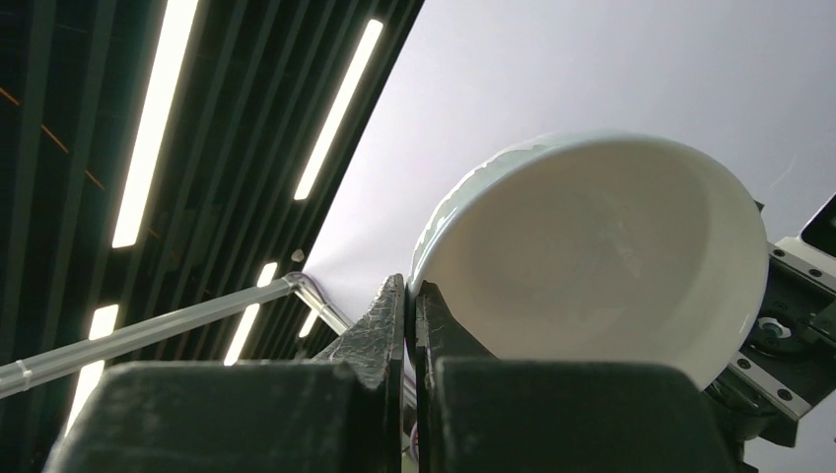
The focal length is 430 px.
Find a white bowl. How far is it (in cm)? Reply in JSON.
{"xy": [591, 253], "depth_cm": 17.5}
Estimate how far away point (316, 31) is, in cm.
202.2
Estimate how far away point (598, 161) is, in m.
0.146
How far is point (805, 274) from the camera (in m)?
0.250
